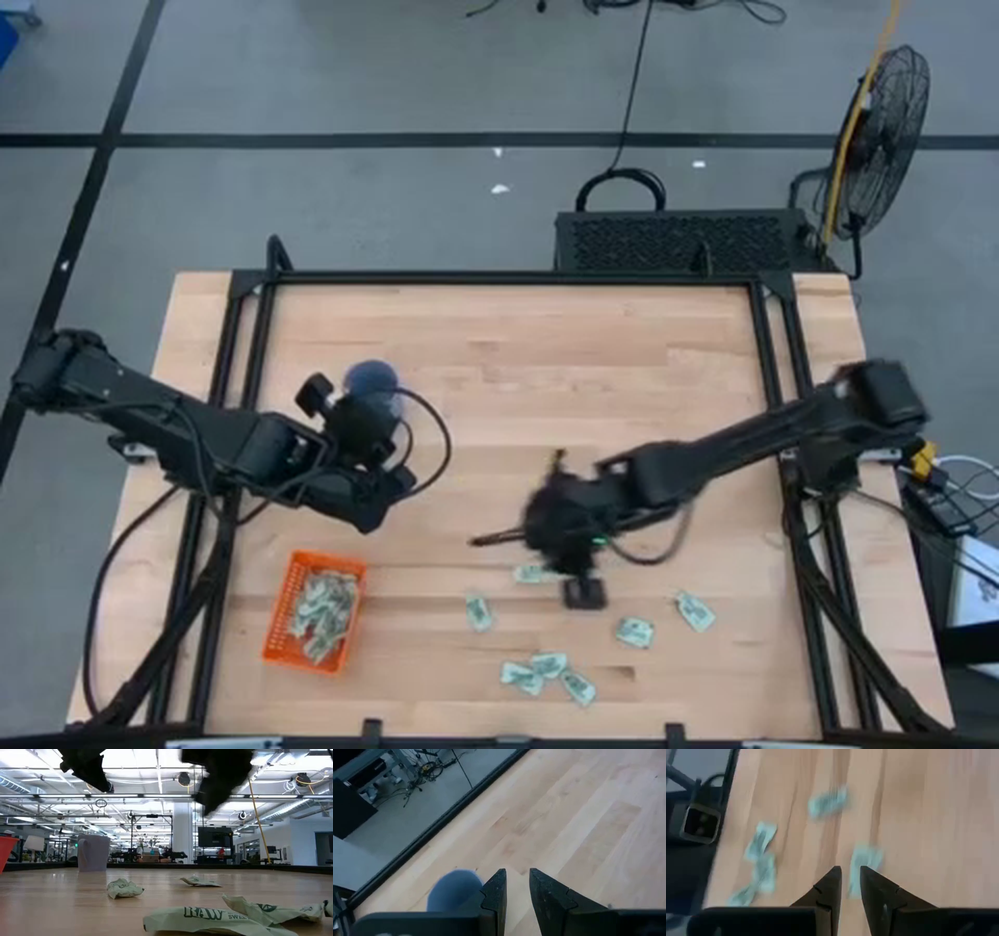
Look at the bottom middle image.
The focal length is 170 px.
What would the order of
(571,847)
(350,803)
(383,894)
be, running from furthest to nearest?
(350,803), (383,894), (571,847)

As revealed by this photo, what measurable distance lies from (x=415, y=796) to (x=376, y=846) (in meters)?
0.826

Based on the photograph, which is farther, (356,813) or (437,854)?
(356,813)

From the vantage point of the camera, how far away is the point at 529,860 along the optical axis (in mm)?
331

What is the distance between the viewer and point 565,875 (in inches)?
11.69

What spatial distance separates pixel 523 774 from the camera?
47.8 centimetres

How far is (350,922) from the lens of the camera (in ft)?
1.149

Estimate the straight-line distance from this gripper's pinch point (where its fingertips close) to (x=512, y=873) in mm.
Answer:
220

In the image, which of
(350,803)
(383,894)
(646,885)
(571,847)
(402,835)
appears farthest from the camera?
(350,803)

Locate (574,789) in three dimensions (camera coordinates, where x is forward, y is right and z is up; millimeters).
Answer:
(398, 174, 130)

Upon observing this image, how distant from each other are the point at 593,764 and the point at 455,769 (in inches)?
90.72

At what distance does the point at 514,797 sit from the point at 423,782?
242.5 centimetres

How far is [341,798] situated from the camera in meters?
2.029

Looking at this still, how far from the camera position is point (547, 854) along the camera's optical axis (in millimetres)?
327

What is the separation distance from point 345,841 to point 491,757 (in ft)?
7.313

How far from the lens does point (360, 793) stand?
245.5 cm

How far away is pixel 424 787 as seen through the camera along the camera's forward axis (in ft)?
7.704

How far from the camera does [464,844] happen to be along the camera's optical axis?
1.301ft

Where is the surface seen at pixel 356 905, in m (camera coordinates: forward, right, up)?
(0.379, -0.328, -0.140)

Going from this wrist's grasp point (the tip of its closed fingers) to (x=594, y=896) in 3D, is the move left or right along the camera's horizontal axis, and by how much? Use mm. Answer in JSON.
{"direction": "right", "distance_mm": 140}

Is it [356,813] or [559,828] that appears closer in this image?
[559,828]

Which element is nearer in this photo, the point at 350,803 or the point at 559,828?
the point at 559,828

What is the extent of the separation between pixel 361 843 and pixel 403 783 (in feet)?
3.588

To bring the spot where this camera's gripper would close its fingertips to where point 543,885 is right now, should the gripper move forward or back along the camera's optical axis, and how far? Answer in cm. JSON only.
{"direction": "back", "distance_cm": 3.0}

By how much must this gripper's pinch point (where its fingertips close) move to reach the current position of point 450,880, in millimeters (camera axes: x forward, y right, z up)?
(138, -85, -35)

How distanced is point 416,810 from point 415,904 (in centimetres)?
206.7

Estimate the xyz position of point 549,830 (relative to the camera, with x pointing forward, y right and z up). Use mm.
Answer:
(357, 103, 29)
